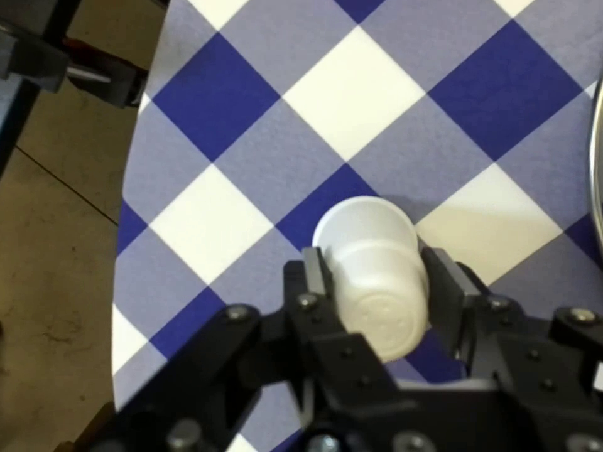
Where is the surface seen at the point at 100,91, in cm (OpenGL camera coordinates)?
(-11.6, 7.7, -26.2)

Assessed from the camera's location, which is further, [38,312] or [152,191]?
[38,312]

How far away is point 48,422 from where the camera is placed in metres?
1.40

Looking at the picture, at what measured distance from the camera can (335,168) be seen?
215 mm

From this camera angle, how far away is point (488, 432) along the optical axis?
87 mm

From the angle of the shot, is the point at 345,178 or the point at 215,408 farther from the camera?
the point at 345,178

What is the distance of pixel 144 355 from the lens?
24.7 cm

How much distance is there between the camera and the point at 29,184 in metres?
1.25

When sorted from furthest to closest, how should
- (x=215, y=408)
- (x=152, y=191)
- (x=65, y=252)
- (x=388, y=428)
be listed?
(x=65, y=252)
(x=152, y=191)
(x=215, y=408)
(x=388, y=428)

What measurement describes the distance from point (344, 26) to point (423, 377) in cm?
17.0

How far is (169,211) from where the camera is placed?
0.758 ft

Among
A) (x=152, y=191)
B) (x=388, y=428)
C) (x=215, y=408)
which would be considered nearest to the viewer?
(x=388, y=428)

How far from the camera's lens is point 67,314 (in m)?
1.32

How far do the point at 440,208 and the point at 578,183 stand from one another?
57 millimetres

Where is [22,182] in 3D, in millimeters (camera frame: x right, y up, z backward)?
(-770, 121, -1251)

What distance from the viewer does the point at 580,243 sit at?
0.21 metres

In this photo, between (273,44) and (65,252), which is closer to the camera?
(273,44)

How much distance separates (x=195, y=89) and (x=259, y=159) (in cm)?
4.5

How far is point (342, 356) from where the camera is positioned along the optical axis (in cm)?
9.7

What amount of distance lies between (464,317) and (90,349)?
4.632 feet

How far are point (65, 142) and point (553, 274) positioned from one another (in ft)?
4.18

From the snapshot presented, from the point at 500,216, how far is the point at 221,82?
0.14 meters

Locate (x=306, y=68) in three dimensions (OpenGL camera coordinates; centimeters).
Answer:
(0.2, 7.1, -21.0)
